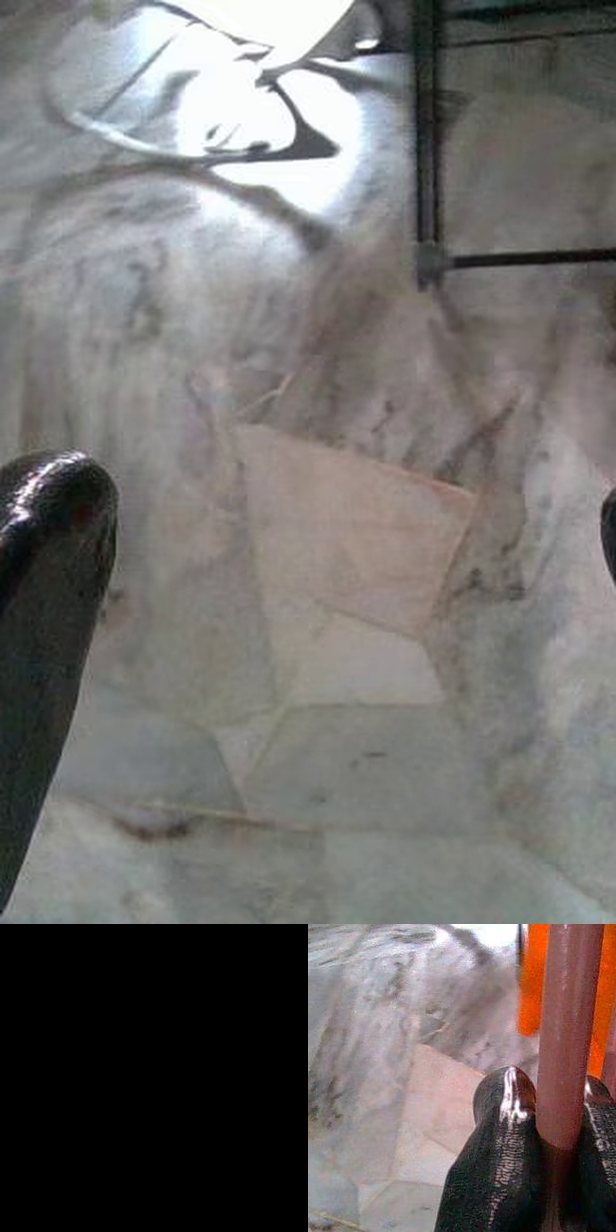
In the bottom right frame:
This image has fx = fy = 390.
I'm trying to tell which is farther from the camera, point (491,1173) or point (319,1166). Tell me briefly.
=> Measured from the camera, the farther of point (491,1173) and point (319,1166) is point (319,1166).
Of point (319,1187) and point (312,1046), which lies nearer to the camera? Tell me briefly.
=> Weighing point (319,1187) against point (312,1046) for camera distance, the nearer is point (319,1187).
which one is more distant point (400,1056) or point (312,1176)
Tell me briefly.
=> As for point (400,1056) and point (312,1176), the farther away is point (400,1056).
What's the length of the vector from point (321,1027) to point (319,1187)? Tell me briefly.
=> The distance of point (321,1027) from point (319,1187) is about 53.1 cm.
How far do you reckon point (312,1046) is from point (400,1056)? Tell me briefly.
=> The real-world distance between point (312,1046) and point (400,1056) is approximately 29.2 cm.
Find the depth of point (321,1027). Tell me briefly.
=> Point (321,1027) lies at roughly 124.9 cm from the camera.
